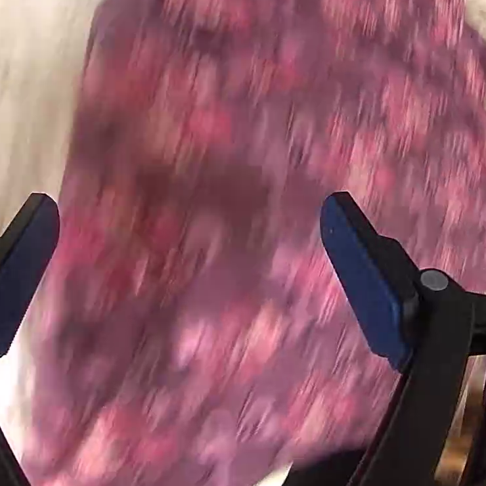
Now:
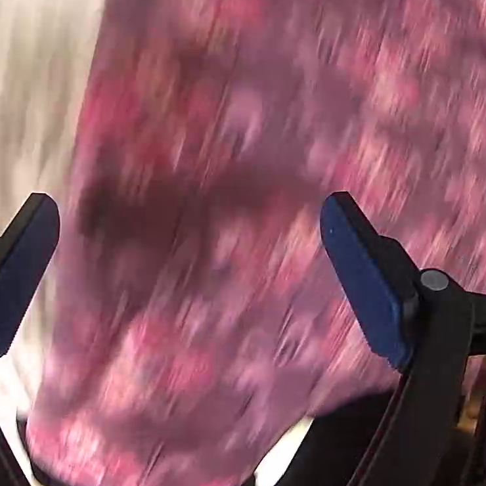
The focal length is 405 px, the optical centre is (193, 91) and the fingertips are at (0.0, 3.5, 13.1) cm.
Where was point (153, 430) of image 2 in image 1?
out of view
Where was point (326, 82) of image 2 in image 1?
[296, 185]
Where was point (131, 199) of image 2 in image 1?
[97, 318]
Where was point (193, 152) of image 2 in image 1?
[156, 273]
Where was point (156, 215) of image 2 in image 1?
[121, 329]
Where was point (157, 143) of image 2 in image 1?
[121, 269]
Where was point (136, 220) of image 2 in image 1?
[102, 335]
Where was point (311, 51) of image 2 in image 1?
[282, 156]
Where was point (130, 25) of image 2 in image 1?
[95, 162]
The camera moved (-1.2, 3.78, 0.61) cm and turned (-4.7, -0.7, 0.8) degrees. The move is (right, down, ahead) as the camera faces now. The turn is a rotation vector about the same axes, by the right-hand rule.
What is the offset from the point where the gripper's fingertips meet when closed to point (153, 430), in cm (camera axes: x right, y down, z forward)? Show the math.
In image 1: out of view, so can't triangulate
Depth ≈ 12.4 cm
Right of the camera ≈ -1.7 cm
Down from the camera ≈ 14.1 cm
From the fingertips = (right, down, depth) − fingertips = (-1.7, 14.1, 12.4) − (0.0, 3.5, 13.1) = (-1.7, 10.6, -0.7) cm
Between the fingers? no
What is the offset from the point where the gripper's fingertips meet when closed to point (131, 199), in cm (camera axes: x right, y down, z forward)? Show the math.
In image 1: (97, 318)
Lens distortion: too large to triangulate
Depth ≈ 13.8 cm
Right of the camera = (x − centre x) × depth / focal length = (131 − 193) × 13.8 / 405 = -2.1 cm
Down from the camera = (y − centre y) × depth / focal length = (199 − 91) × 13.8 / 405 = 3.7 cm
From the fingertips = (right, down, depth) − fingertips = (-2.1, 3.7, 13.8) − (0.0, 3.5, 13.1) = (-2.1, 0.2, 0.7) cm
Between the fingers? maybe
